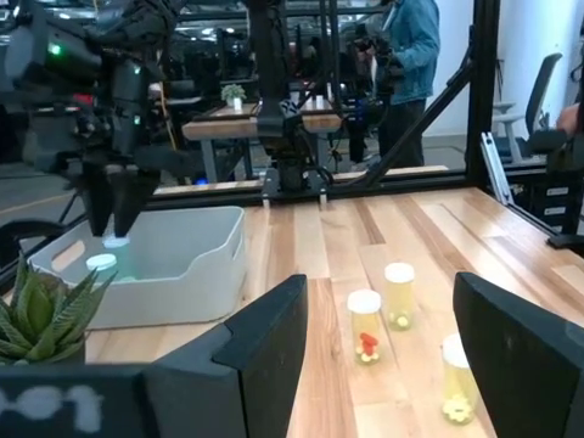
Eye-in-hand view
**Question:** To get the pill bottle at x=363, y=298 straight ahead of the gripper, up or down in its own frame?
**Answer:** Go down.

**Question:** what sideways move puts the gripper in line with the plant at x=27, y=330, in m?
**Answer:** That's 0.238 meters to the left.

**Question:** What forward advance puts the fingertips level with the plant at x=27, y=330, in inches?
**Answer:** Around 5.4 inches to go.

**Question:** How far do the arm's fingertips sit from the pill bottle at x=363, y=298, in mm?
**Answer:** Approximately 220 millimeters.

